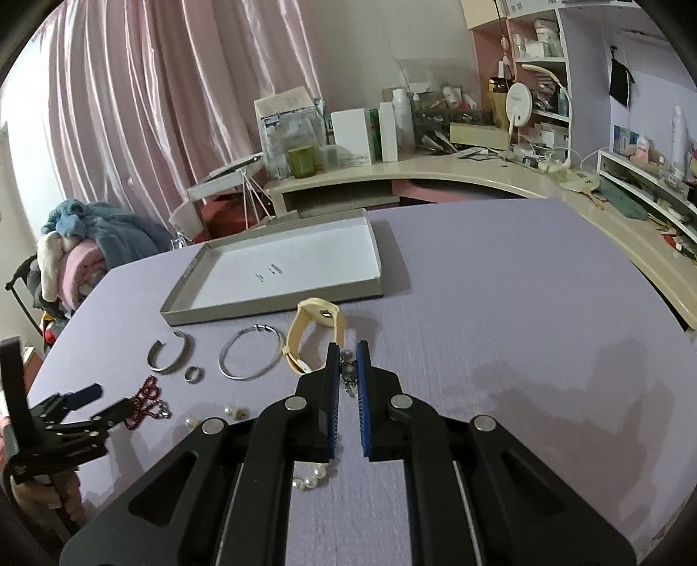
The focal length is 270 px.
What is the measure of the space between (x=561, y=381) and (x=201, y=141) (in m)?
1.327

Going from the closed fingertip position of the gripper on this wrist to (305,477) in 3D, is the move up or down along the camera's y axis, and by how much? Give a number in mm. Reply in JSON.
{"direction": "down", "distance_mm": 103}

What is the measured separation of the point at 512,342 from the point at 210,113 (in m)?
1.246

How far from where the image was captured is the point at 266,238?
17.46 inches

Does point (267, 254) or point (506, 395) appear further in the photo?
point (267, 254)

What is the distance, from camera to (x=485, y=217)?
0.399m

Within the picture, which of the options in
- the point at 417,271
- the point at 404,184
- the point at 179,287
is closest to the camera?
the point at 417,271

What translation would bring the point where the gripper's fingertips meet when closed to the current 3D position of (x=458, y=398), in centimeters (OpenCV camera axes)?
(8.6, 5.5, 5.8)

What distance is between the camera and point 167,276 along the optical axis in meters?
0.437

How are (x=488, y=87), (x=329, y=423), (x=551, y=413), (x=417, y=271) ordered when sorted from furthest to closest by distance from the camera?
(x=488, y=87)
(x=417, y=271)
(x=551, y=413)
(x=329, y=423)

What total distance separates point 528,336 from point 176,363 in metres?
0.378

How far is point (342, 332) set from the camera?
0.792 feet

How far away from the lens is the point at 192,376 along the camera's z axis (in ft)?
0.798

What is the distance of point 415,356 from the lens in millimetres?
227

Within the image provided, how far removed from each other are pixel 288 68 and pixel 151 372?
1.141 m

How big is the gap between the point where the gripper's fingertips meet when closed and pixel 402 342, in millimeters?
124

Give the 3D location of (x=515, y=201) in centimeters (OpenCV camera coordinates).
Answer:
(32.4, -15.8, 43.2)

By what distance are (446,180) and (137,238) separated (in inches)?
49.94

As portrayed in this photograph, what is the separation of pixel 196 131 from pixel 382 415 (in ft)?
4.160

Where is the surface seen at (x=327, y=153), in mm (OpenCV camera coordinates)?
(-65, -408, 777)

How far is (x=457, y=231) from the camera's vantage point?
377mm

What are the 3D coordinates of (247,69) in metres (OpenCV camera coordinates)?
(-0.419, -0.886, 0.796)

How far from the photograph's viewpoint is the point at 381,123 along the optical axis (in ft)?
2.369

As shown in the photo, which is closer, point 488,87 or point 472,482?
point 472,482

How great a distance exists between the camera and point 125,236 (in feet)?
2.821

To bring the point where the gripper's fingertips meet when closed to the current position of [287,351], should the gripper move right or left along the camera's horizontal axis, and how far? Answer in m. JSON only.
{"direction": "left", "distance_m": 0.055}

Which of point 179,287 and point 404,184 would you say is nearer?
point 179,287
